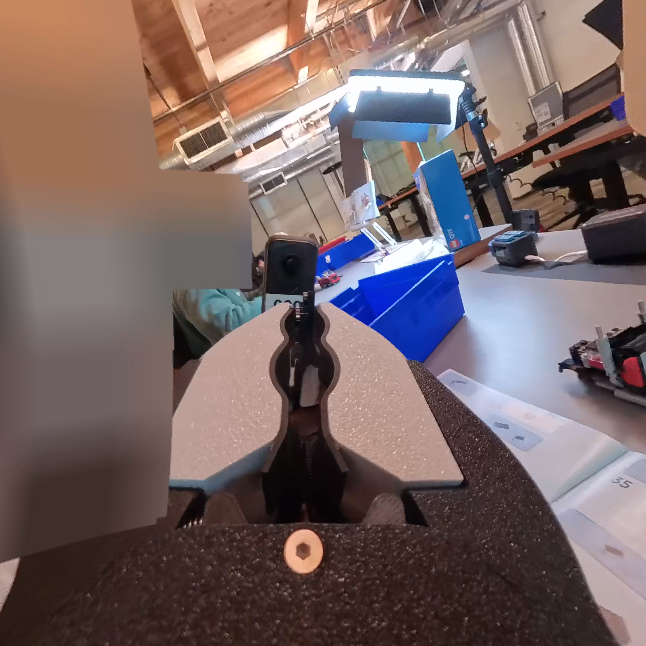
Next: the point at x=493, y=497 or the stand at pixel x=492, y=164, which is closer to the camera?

The point at x=493, y=497.

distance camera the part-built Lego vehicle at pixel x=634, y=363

23.6 centimetres.

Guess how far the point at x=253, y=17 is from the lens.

367.9 centimetres.

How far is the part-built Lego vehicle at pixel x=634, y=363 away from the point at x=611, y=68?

342.9 centimetres.

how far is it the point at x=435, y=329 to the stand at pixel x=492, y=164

66.7 centimetres.

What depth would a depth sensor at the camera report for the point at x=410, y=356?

44.1 centimetres.

